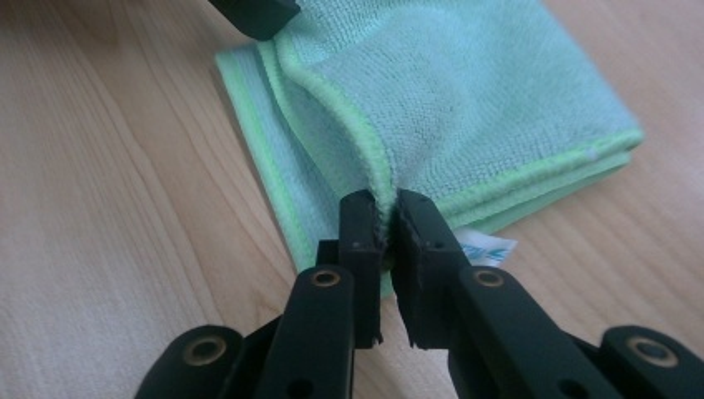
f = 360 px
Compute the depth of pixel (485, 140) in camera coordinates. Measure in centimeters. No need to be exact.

11 cm.

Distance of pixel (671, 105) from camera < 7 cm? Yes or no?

No.

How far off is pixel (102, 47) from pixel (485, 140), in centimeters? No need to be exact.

18 cm.

